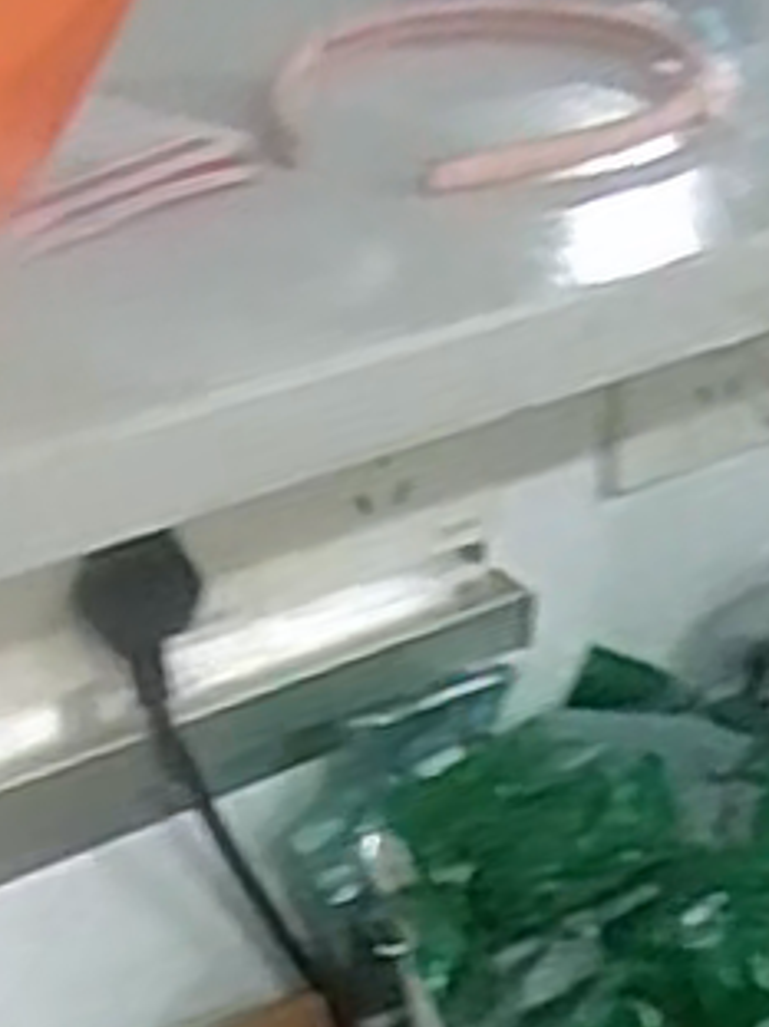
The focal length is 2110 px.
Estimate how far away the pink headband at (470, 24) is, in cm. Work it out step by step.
Edge pixels: (269, 131), (733, 71)
Real size ≈ 13.3 cm
Size in the image = √((733 − 269)² + (131 − 71)²) = 468 px
Distance = focal length × real size ÷ size in the image = 2110 × 13.3 ÷ 468 = 60.0 cm
